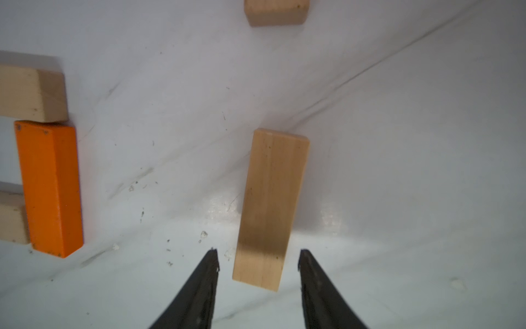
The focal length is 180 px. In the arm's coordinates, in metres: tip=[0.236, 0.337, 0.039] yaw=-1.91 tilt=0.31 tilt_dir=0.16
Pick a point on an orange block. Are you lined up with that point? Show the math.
Orange block: pixel (46, 142)
Going straight down, the gripper lands at: (263, 233)
Offset right in the image ≈ -0.128 m
Offset up in the image ≈ 0.054 m
Image right, in the arm's axes = (cos(yaw), sin(yaw)) = (cos(-1.91), sin(-1.91)) = (-0.333, -0.943)
Image up, in the arm's axes = (-sin(yaw), cos(yaw)) = (0.943, -0.333)
Move = offset right × image right + offset up × image up = -0.128 × (-0.333, -0.943) + 0.054 × (0.943, -0.333) = (0.094, 0.103) m
New position = tip + move = (0.236, 0.337) + (0.094, 0.103) = (0.330, 0.440) m
Distance to move = √(0.094² + 0.103²) = 0.139 m
Lined up (within 0.02 m)? 0.139 ≥ 0.02, so no
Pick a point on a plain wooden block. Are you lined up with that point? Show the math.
Plain wooden block: pixel (46, 99)
Going straight down, the gripper lands at: (263, 233)
Offset right in the image ≈ -0.126 m
Offset up in the image ≈ 0.077 m
Image right, in the arm's axes = (cos(yaw), sin(yaw)) = (cos(-1.91), sin(-1.91)) = (-0.333, -0.943)
Image up, in the arm's axes = (-sin(yaw), cos(yaw)) = (0.943, -0.333)
Move = offset right × image right + offset up × image up = -0.126 × (-0.333, -0.943) + 0.077 × (0.943, -0.333) = (0.115, 0.093) m
New position = tip + move = (0.236, 0.337) + (0.115, 0.093) = (0.351, 0.430) m
Distance to move = √(0.115² + 0.093²) = 0.148 m
Lined up (within 0.02 m)? 0.148 ≥ 0.02, so no
